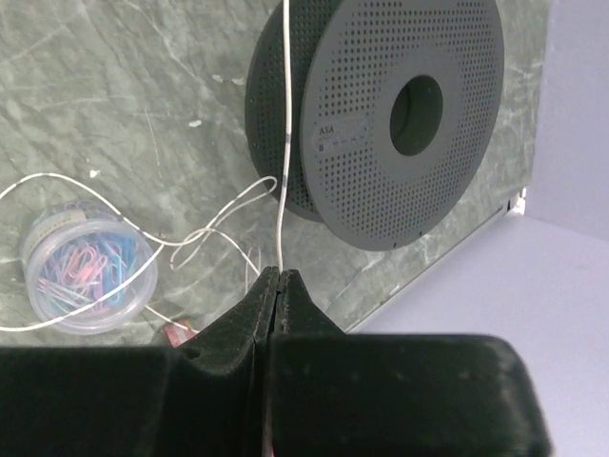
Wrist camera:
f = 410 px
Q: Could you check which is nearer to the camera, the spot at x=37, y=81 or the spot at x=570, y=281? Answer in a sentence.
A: The spot at x=37, y=81 is closer to the camera.
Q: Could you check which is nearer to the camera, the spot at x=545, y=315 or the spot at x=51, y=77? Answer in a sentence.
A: The spot at x=51, y=77 is closer to the camera.
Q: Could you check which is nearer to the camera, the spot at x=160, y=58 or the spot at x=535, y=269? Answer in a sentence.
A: The spot at x=160, y=58 is closer to the camera.
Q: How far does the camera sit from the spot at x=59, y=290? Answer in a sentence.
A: That's 0.205 metres.
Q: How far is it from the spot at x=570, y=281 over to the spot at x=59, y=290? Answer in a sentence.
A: The distance is about 0.537 metres.
